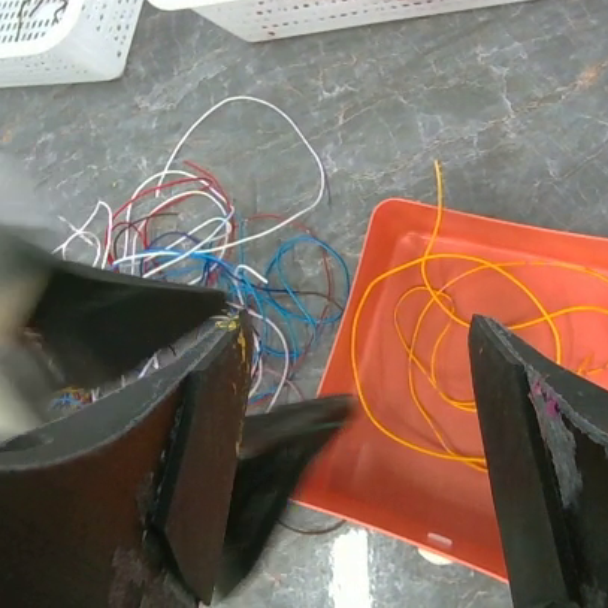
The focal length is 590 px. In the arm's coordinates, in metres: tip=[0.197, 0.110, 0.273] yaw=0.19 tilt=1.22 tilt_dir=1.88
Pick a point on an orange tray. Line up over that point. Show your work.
Orange tray: at (432, 502)
Where the gripper would land: (488, 405)
Gap right in the image ≈ -0.040 m
Gap up in the image ≈ -0.060 m
Image right, in the arm's axes = (cos(yaw), sin(yaw)) = (cos(0.19), sin(0.19)) = (0.982, 0.189)
Image up, in the arm's axes = (-sin(yaw), cos(yaw)) = (-0.189, 0.982)
Move = gap right * image right + gap up * image up = -0.040 * (0.982, 0.189) + (-0.060) * (-0.189, 0.982) = (-0.028, -0.066) m
New position = tip + move = (0.197, 0.110) + (-0.028, -0.066) = (0.169, 0.044) m
Length of the move = sqrt((-0.028)^2 + (-0.066)^2) = 0.072 m
Lined up already (within 0.02 m)? 0.072 >= 0.02, so no
